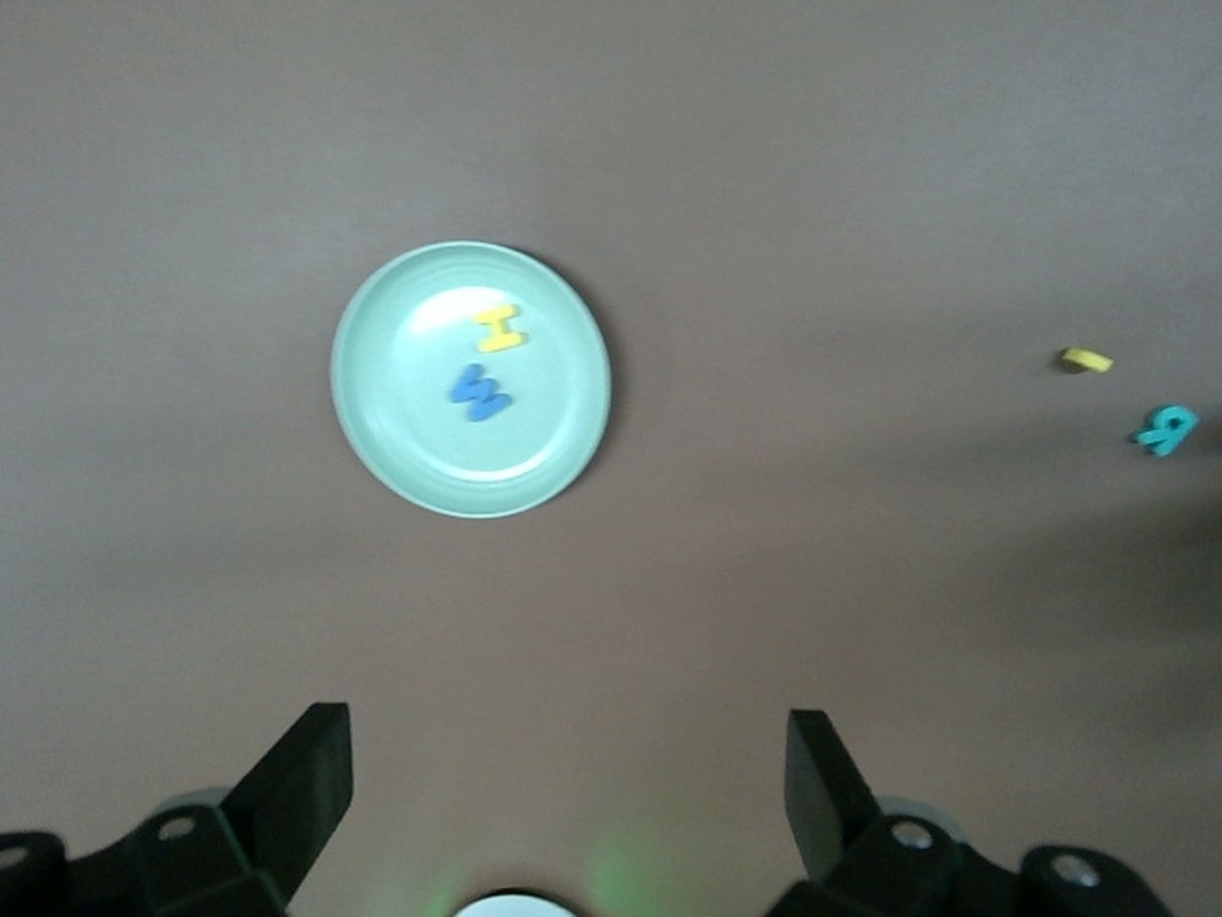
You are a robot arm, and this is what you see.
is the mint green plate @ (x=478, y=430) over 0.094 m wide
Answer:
Yes.
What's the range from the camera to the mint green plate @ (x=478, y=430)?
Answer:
Around 557 mm.
